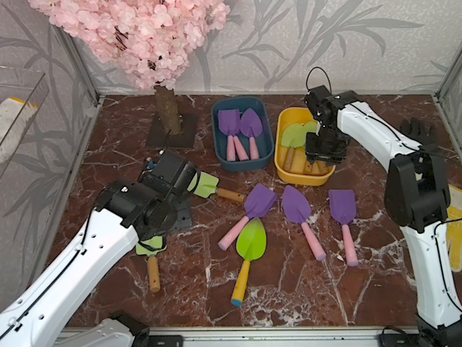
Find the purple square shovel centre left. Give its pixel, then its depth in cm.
(232, 131), 111.6 cm
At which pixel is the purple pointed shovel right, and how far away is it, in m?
(250, 122), 1.135 m
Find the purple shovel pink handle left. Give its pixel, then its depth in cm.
(228, 120), 113.4 cm
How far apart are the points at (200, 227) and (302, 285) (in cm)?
28.4
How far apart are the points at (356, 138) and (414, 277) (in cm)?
27.4
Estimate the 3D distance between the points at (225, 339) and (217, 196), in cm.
33.7
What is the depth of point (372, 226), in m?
0.937
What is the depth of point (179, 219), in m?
0.680
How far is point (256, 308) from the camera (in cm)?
81.4
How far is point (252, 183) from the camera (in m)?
1.014
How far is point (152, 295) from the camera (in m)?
0.830
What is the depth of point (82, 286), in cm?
44.5
